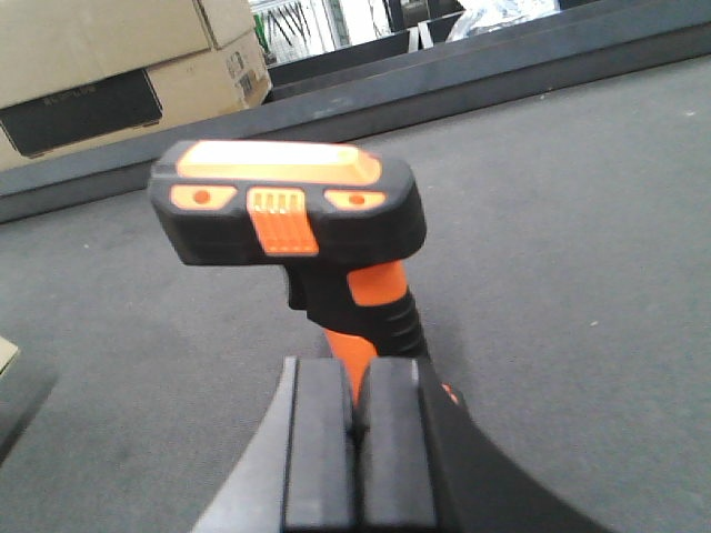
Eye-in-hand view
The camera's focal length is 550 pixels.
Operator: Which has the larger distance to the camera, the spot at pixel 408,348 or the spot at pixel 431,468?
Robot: the spot at pixel 408,348
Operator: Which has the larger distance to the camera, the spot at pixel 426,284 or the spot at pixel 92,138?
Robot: the spot at pixel 92,138
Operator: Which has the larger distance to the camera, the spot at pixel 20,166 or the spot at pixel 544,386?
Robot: the spot at pixel 20,166
